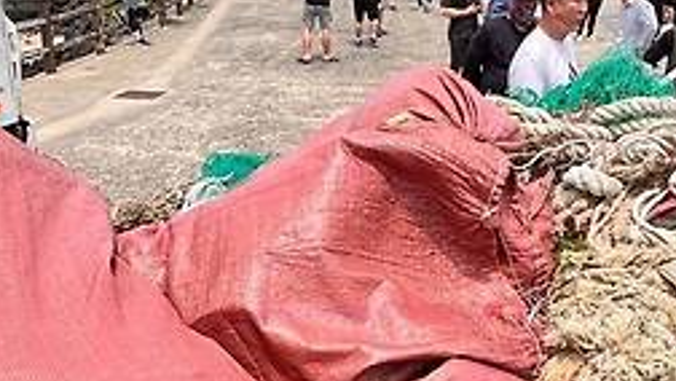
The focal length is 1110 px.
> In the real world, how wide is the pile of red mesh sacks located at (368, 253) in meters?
approx. 0.48 meters
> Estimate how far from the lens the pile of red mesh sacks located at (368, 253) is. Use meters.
approx. 2.01 meters
